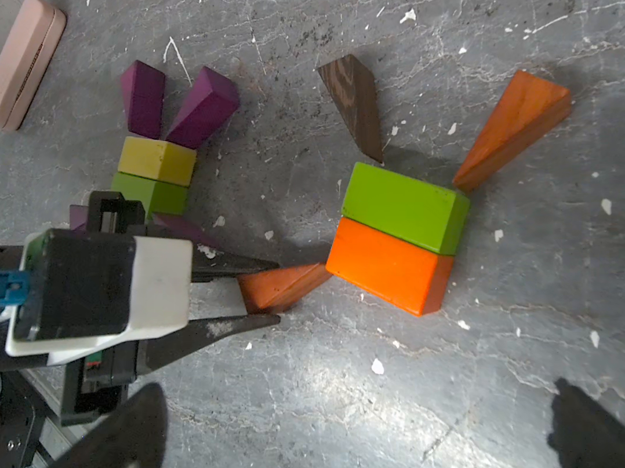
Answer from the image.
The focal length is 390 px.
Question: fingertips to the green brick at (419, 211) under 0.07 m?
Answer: no

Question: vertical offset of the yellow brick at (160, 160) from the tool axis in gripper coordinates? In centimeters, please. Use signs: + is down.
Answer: 3.5

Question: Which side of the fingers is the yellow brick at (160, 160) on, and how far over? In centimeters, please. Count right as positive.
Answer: -16.2

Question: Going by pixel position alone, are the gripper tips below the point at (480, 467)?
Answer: no

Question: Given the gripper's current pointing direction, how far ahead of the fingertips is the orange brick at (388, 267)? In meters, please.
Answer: 0.095

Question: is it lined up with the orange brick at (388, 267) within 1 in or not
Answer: no

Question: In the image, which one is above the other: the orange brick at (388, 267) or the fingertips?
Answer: the orange brick at (388, 267)

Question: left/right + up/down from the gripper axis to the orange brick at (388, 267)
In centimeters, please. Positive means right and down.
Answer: (1.0, 3.7)

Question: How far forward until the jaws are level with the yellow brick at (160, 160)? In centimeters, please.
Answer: 21.3

